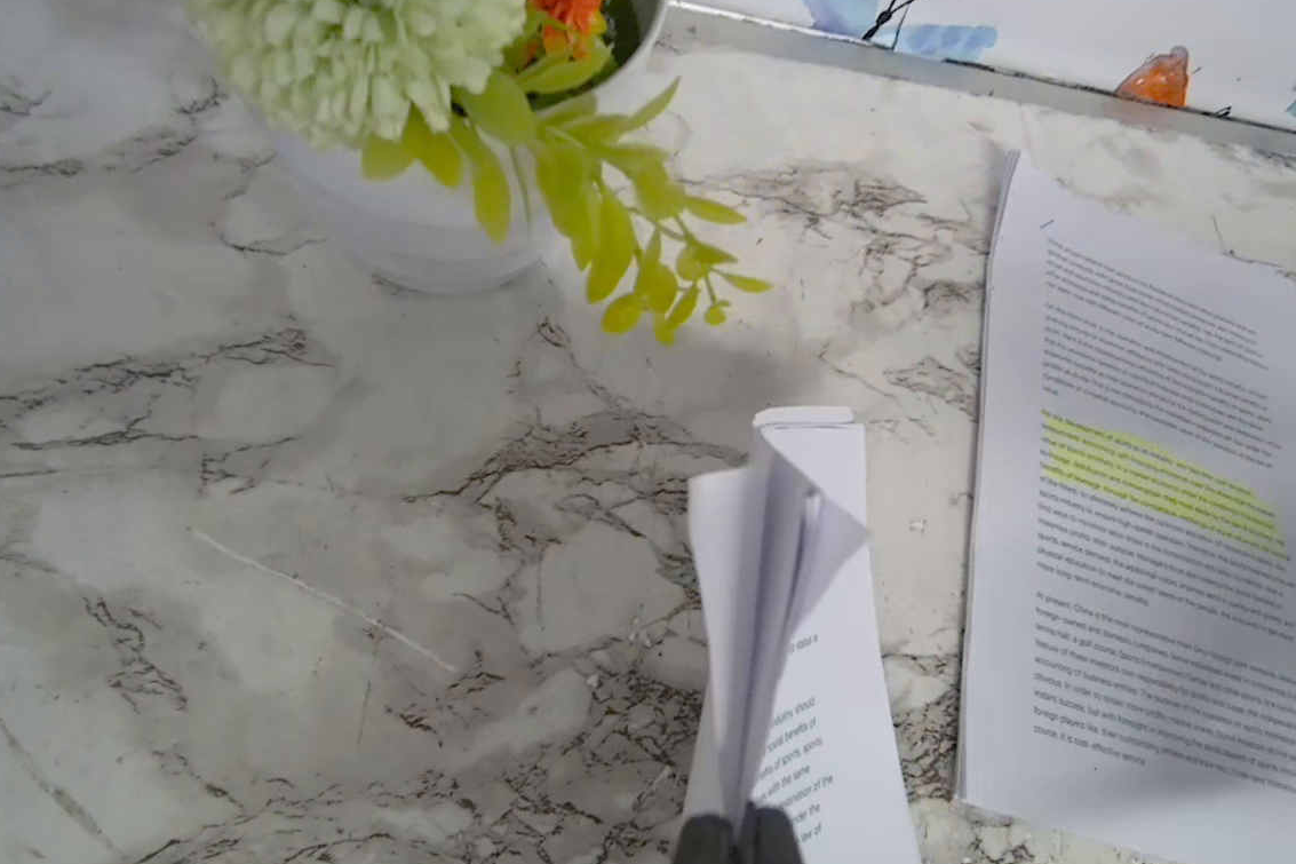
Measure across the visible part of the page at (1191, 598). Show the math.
Actual size ≈ 30.0 cm
Edge pixels: (1175, 860), (1213, 254)
Size in the image = √((1213 - 1175)² + (860 - 254)²) = 607 px
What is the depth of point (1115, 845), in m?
0.298
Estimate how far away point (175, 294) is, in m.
0.264
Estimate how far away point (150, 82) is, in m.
0.287
